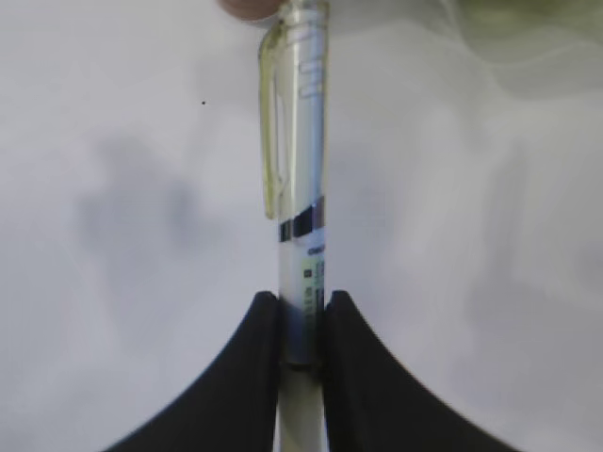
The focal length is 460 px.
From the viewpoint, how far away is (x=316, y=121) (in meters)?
0.106

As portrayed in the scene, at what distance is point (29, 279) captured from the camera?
0.901ft

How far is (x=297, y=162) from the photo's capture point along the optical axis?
10.5 cm

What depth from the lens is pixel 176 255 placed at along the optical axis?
274mm

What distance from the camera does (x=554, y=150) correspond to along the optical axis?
0.902 ft

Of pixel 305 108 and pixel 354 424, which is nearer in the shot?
pixel 354 424

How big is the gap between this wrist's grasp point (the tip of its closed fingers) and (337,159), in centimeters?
16.4

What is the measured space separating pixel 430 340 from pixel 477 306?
3.4 cm

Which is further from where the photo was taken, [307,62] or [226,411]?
[307,62]

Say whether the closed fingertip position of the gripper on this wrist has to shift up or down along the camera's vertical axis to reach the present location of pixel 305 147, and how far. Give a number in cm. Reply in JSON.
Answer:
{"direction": "up", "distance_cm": 3.9}

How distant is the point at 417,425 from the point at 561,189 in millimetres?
253

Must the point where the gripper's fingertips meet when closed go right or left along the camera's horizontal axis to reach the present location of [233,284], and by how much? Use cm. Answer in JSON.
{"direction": "left", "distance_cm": 4.0}

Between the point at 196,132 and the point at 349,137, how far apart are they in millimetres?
91

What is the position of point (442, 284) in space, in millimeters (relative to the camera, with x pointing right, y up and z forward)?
(82, -45, 274)

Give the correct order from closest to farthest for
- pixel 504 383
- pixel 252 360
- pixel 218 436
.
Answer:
pixel 218 436, pixel 252 360, pixel 504 383

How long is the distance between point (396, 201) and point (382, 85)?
0.069m

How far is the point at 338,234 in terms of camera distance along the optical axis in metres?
0.274

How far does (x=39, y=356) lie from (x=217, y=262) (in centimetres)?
11.8

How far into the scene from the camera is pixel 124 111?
27.5cm

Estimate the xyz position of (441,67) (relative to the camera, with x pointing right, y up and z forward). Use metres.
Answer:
(0.082, 0.083, 0.275)

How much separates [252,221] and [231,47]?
104mm

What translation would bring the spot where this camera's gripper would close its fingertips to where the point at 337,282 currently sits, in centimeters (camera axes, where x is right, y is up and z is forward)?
(2.2, -1.8, 15.3)

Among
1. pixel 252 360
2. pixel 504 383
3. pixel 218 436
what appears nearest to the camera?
pixel 218 436

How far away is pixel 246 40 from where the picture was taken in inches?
10.83

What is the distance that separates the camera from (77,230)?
0.274 meters

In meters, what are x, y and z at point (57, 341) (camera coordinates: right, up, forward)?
(-0.145, -0.078, 0.274)
